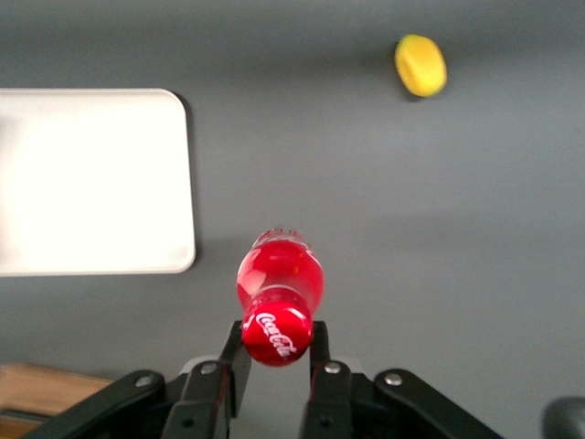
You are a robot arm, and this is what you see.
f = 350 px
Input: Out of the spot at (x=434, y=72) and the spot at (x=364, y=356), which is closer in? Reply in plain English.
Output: Comparing the spot at (x=434, y=72) and the spot at (x=364, y=356), the smaller distance from the camera belongs to the spot at (x=434, y=72).
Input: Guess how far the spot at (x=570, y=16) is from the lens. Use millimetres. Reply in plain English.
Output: The distance from the camera to the spot at (x=570, y=16) is 500 mm.
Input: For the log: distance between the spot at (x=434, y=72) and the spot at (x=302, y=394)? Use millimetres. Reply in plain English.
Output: The 3D distance between the spot at (x=434, y=72) and the spot at (x=302, y=394) comes to 538 mm.
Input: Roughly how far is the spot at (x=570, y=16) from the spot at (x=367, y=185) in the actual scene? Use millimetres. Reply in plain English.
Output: The distance of the spot at (x=570, y=16) from the spot at (x=367, y=185) is about 371 mm.
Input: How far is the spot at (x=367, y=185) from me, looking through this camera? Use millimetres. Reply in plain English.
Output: In camera coordinates, the spot at (x=367, y=185) has a depth of 531 mm.
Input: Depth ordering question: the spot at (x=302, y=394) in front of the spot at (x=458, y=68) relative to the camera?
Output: No
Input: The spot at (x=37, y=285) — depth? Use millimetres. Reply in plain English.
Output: The photo places the spot at (x=37, y=285) at a depth of 535 mm.
